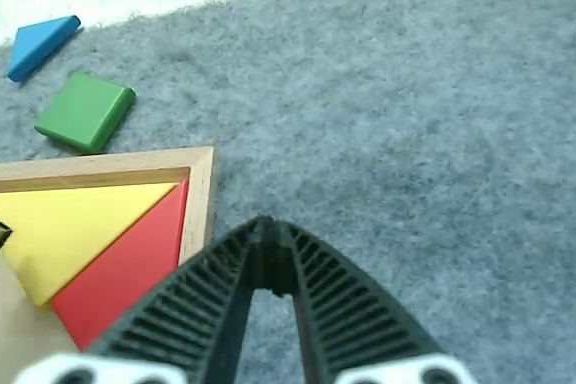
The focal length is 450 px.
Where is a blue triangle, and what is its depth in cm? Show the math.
Position in the image: (41, 44)
Edges: (7, 67), (62, 17)
Span in the image = sqrt((62 - 7)^2 + (67 - 17)^2) = 74 px
Actual span ≈ 3.8 cm
Distance from the camera = focal length * actual span / span in the image = 450 * 3.8 / 74 = 23.1 cm
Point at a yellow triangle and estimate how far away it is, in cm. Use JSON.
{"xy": [81, 224], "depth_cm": 18.2}
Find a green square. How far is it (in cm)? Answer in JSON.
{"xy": [85, 109], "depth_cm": 21.2}
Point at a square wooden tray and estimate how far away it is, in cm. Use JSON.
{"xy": [202, 195], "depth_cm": 18.1}
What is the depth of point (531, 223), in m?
0.16
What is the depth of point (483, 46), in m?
0.20
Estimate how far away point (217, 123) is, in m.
0.21
